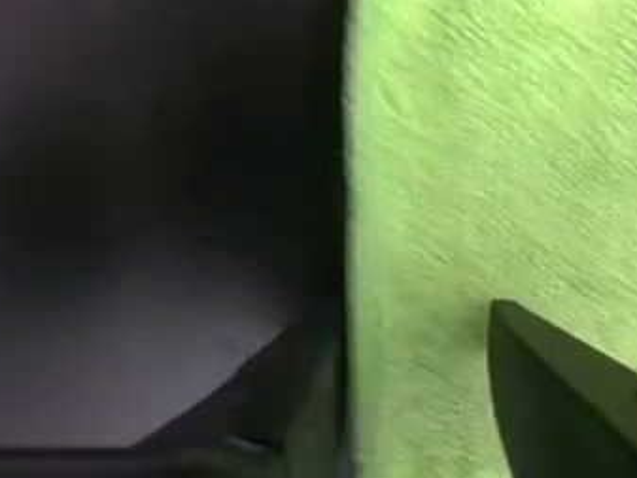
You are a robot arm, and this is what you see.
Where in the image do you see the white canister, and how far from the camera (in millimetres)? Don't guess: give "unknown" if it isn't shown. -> unknown
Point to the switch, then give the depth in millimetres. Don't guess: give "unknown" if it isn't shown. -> unknown
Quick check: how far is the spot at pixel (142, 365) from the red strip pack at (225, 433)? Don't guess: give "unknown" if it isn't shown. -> unknown
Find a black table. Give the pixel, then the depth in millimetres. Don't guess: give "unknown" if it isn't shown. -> (42, 82), 95 mm
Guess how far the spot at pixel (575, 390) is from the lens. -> ~71 mm.
